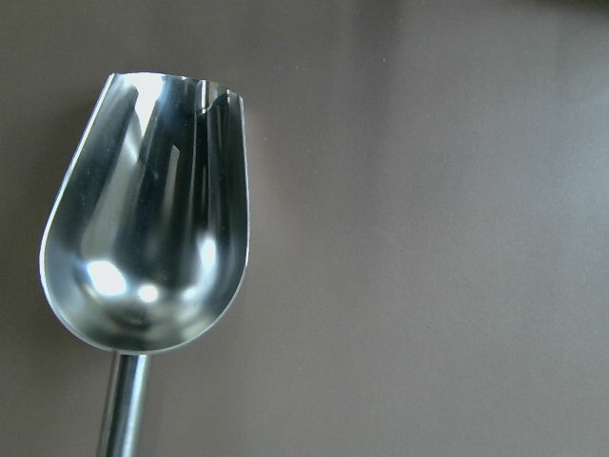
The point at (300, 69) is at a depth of 250mm.
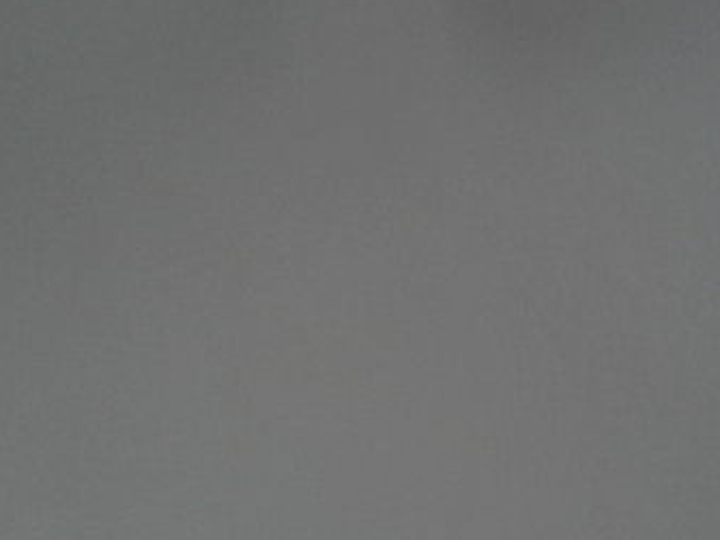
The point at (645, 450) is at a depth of 325mm.
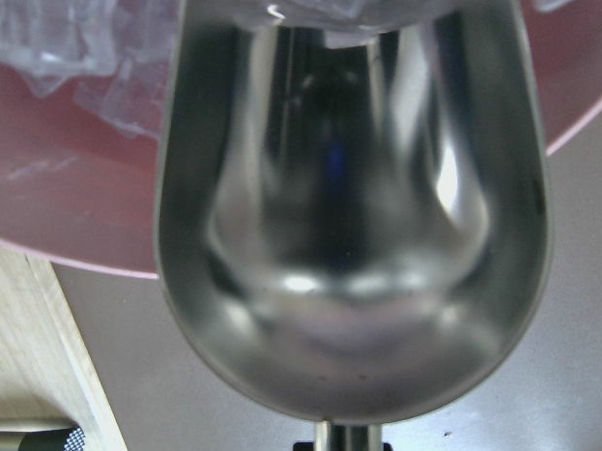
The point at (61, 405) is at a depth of 316mm.
